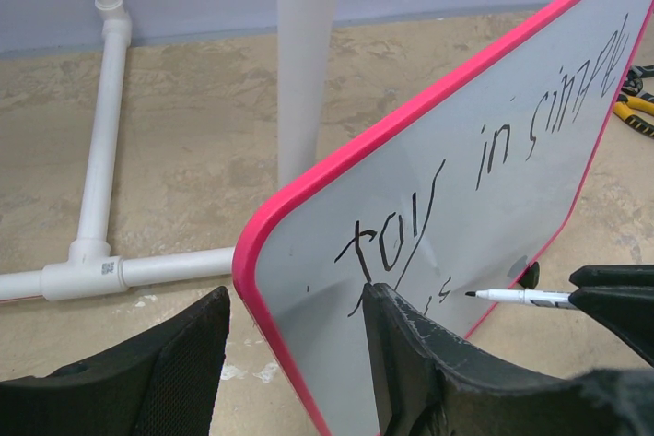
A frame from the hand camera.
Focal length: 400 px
Prompt: To remove the part of the whiteboard at (x=426, y=212) from the shot by discarding one half, right or left, which half goes?
Response: right

Prompt: Scanning the gripper left-to-right across the camera view, does it line up with the marker at (x=539, y=299) before or after crossing where it is now?
Response: after

